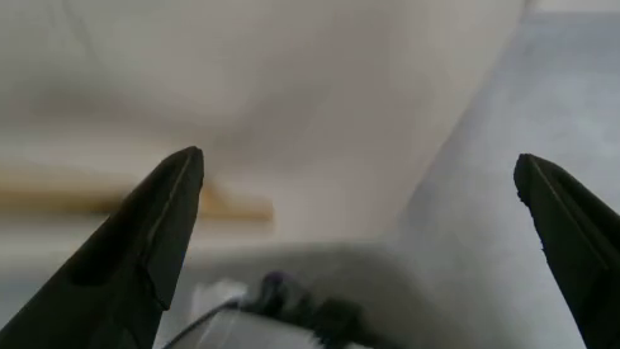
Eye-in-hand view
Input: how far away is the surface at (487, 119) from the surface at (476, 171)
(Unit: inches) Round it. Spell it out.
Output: three inches
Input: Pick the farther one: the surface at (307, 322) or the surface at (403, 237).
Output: the surface at (403, 237)
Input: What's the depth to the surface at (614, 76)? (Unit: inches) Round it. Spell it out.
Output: twenty-three inches
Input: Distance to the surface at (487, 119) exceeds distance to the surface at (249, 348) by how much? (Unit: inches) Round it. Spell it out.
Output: five inches
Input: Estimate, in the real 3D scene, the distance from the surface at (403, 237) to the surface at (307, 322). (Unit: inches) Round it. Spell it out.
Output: ten inches
